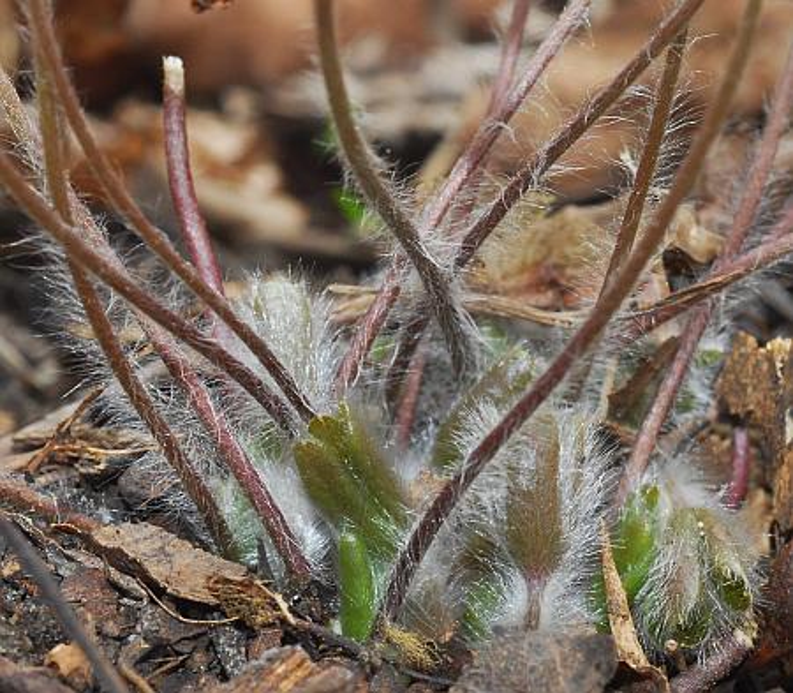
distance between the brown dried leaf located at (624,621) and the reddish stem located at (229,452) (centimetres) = 3
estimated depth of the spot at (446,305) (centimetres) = 16
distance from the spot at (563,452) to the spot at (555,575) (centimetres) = 1
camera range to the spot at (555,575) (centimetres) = 14
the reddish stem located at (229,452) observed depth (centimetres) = 14
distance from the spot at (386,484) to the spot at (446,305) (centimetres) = 2
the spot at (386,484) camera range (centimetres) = 15
